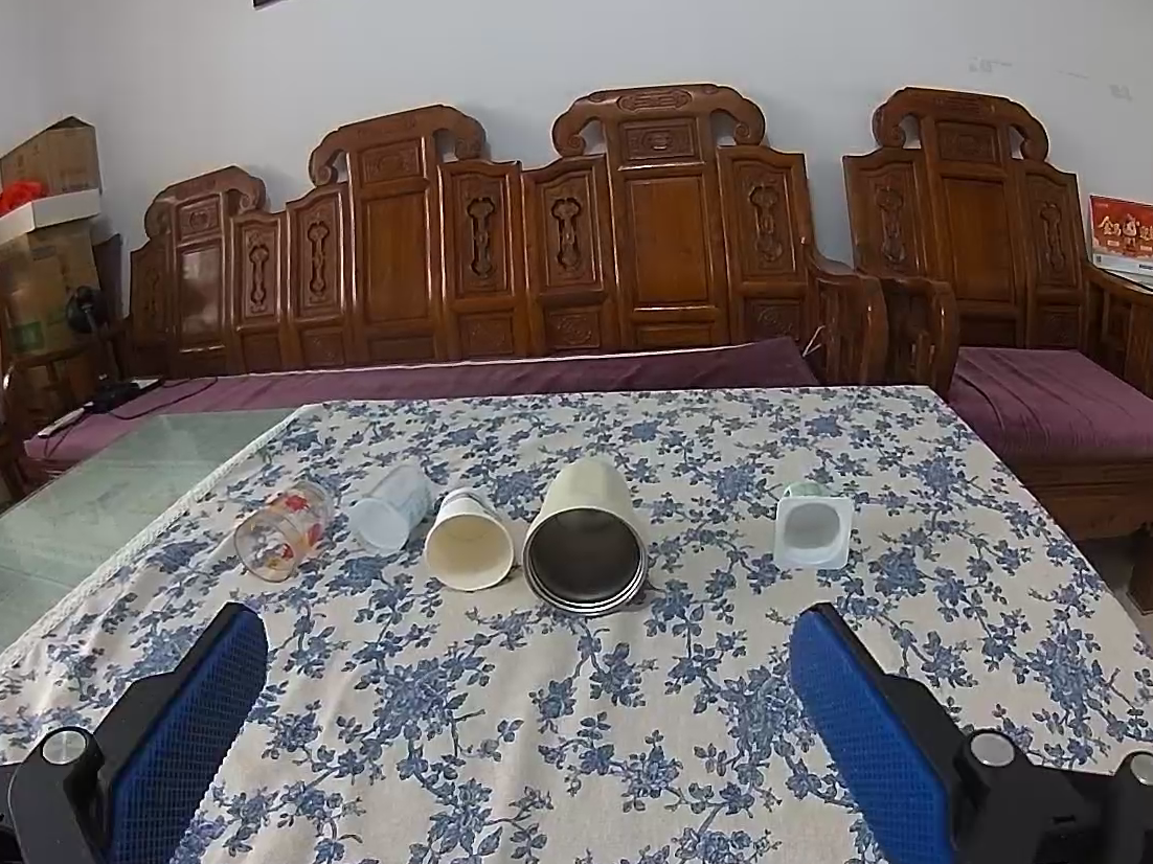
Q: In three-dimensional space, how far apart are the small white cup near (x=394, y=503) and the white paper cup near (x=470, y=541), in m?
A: I get 0.106 m.
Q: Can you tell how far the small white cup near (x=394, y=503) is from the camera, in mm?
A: It's 589 mm away.
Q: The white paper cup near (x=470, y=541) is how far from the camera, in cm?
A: That's 51.9 cm.
